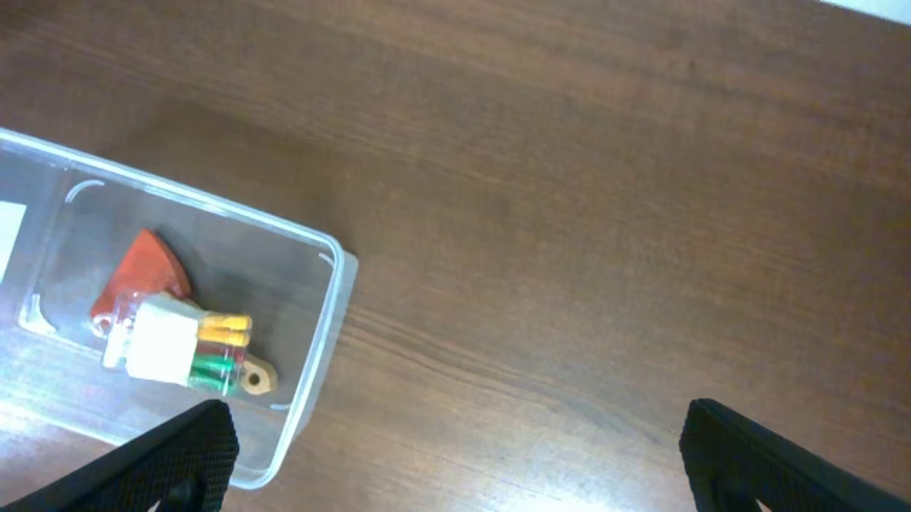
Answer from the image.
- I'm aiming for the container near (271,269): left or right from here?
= left
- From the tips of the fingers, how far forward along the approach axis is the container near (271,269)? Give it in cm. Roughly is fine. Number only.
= 30
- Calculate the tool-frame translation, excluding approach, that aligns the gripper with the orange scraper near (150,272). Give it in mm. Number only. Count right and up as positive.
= [-274, -115]
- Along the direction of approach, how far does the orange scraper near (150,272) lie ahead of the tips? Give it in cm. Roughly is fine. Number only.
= 30
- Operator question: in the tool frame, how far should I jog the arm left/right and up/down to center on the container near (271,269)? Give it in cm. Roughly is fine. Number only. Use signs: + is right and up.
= [-17, -12]
